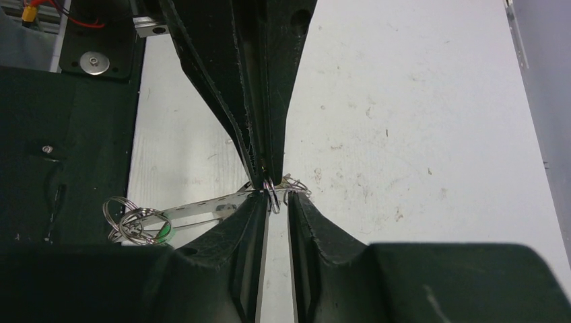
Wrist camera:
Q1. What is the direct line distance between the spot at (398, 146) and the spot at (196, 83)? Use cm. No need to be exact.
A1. Approximately 38 cm

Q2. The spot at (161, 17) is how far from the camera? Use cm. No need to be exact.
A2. Approximately 13 cm

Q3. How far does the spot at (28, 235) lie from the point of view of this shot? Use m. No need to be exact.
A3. Approximately 0.27 m

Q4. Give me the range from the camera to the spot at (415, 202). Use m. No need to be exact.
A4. Approximately 0.43 m

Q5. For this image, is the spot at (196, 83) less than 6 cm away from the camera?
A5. Nope

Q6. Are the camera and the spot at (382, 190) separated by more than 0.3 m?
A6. Yep

